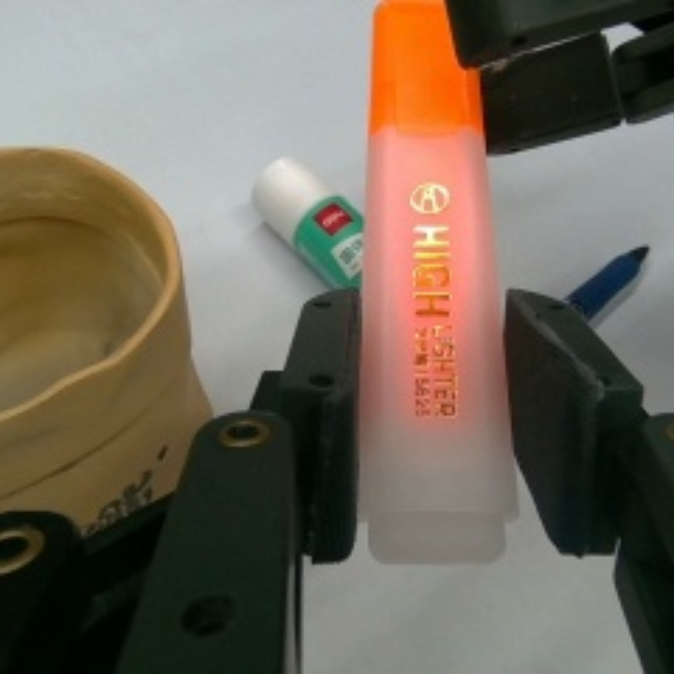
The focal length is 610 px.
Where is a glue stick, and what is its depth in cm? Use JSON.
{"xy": [310, 214], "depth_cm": 20.5}
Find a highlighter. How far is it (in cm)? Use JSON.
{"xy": [436, 501], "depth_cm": 8.4}
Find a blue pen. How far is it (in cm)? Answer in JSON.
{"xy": [610, 279], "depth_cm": 22.8}
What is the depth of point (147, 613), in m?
0.049
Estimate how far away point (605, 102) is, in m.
0.153
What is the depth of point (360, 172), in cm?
25.7
